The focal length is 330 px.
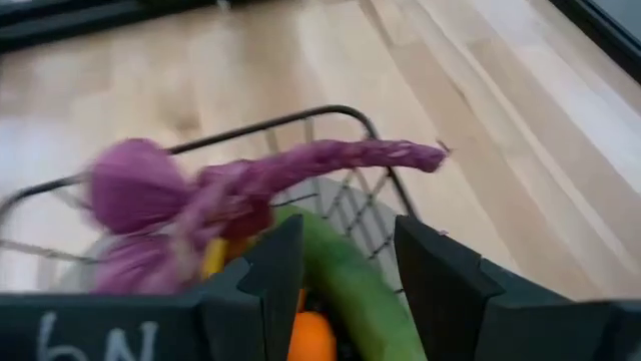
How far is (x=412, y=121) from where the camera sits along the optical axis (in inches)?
14.38

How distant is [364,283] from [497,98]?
303 millimetres

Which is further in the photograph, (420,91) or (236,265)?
(420,91)

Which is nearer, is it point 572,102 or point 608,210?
point 608,210

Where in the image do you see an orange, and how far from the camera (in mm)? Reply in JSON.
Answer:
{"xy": [312, 336], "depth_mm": 167}

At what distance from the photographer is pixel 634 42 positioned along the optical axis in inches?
15.52

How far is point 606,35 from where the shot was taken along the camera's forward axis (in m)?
0.405

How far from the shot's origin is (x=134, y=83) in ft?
1.340

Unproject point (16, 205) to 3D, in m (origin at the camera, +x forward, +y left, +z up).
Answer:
(0.324, 0.310, -0.027)

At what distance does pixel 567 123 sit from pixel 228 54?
420 millimetres

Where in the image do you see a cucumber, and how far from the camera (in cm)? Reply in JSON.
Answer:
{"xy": [352, 286], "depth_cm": 19.4}

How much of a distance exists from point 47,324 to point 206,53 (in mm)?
458

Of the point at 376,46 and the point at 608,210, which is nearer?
the point at 608,210

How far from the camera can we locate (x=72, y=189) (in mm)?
334

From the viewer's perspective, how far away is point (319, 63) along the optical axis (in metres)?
0.415

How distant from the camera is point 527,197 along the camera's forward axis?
31.6 centimetres

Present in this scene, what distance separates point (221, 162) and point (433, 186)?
222 millimetres

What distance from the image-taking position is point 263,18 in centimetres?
46.4

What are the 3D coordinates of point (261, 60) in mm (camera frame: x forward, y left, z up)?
(421, 77, 155)
